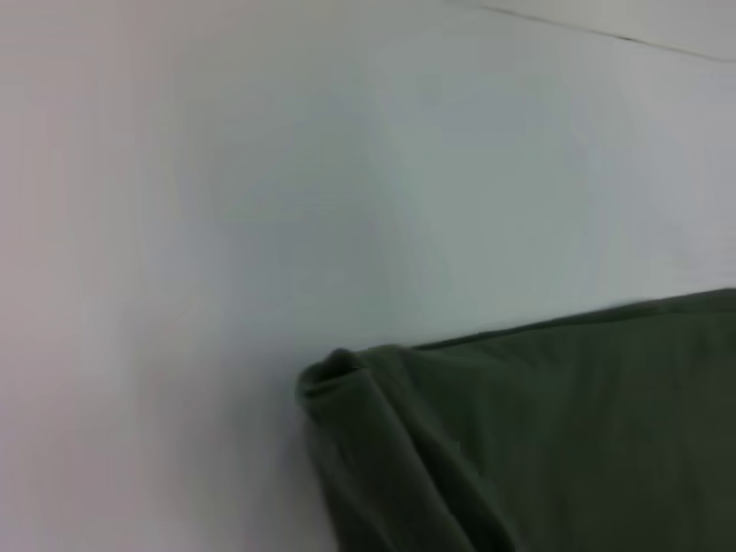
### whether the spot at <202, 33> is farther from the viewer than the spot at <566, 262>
no

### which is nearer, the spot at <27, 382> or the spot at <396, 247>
the spot at <27, 382>

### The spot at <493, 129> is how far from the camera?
409 mm

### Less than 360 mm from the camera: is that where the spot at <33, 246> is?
yes

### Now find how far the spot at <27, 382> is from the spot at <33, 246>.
49 mm

